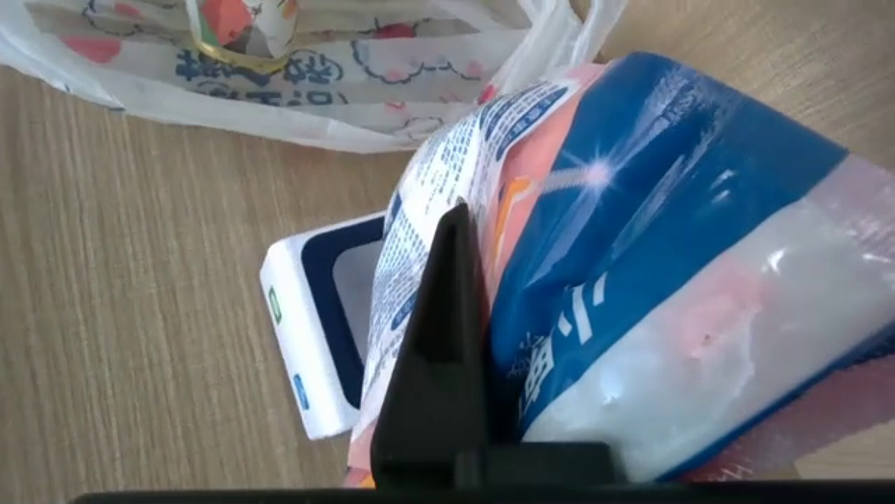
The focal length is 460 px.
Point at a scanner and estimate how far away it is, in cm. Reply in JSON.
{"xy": [315, 336], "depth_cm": 20.8}
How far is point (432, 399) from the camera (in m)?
0.07
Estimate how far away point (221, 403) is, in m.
0.23
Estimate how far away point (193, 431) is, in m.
0.23
